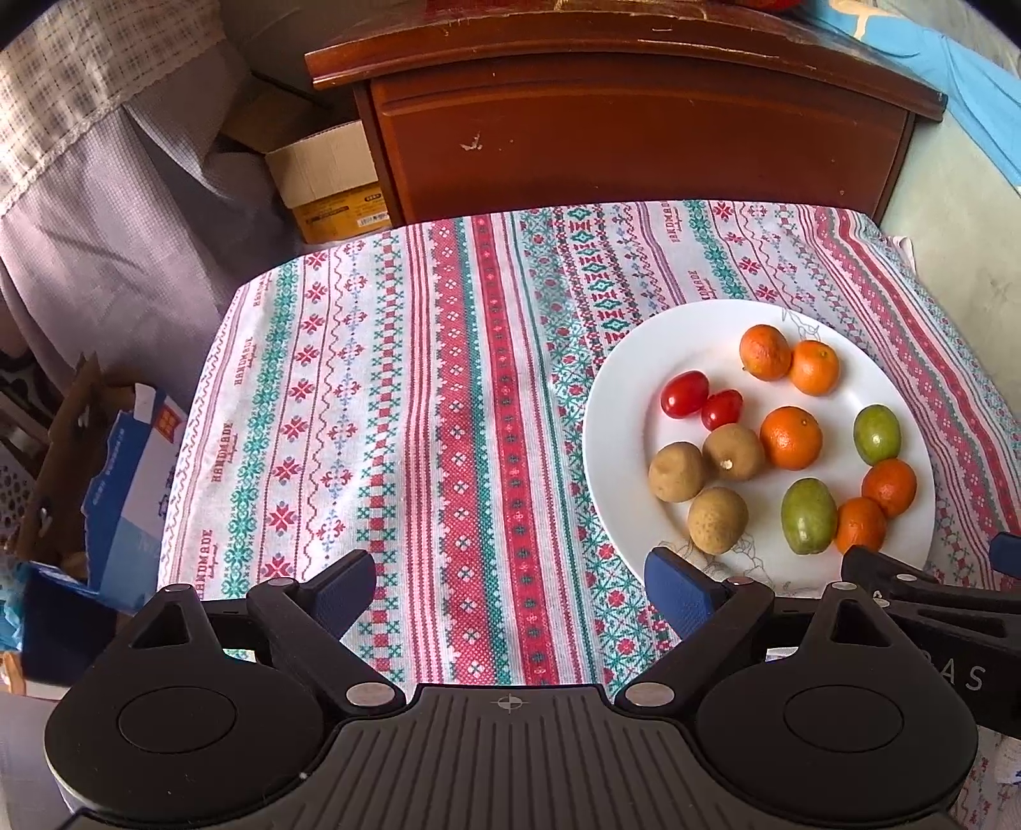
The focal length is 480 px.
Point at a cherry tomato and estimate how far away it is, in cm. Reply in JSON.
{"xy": [686, 393], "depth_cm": 22.3}
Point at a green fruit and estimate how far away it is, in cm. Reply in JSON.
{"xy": [810, 508], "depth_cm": 17.9}
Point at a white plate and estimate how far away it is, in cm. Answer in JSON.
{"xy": [700, 335], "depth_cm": 25.5}
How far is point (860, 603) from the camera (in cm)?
7.5
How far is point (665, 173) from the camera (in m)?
0.304
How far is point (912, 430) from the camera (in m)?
0.204
